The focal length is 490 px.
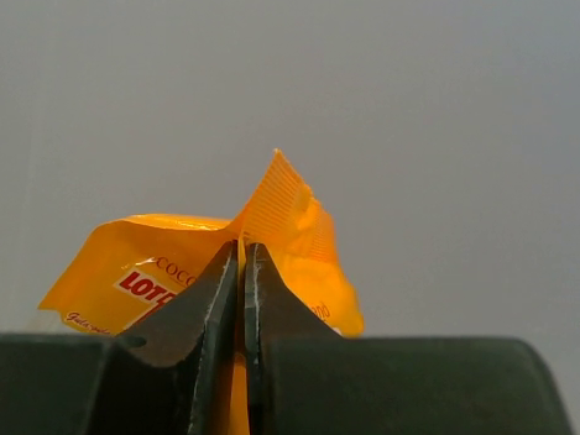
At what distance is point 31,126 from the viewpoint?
58.0 cm

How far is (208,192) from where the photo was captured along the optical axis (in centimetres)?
50.9

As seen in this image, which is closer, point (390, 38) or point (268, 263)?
point (268, 263)

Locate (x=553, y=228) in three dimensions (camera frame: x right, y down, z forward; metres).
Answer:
(0.211, 0.008, 0.397)

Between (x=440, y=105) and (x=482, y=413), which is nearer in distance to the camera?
(x=482, y=413)

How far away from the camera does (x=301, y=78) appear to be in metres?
0.439

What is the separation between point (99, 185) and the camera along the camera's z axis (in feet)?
1.847

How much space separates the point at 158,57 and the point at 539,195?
37.8 cm

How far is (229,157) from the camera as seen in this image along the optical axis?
1.602 feet

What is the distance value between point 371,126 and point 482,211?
4.66 inches

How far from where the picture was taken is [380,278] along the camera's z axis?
1.519ft

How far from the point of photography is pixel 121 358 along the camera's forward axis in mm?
34

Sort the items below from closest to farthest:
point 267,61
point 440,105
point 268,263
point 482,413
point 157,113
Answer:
point 482,413, point 268,263, point 440,105, point 267,61, point 157,113

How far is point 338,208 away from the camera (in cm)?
46.0

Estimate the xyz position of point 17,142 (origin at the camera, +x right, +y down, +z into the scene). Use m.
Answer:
(-0.348, -0.096, 0.596)

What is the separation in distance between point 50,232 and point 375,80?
1.501ft

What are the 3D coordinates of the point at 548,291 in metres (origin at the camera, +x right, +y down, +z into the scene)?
(0.214, 0.061, 0.412)

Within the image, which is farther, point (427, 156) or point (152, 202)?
point (152, 202)

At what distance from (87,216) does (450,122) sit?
1.409 ft

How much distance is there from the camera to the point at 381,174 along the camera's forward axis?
43.6 cm

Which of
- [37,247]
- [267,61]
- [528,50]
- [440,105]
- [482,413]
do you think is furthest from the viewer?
[37,247]

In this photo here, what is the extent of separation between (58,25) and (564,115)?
51.2cm

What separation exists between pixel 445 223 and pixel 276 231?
0.306m
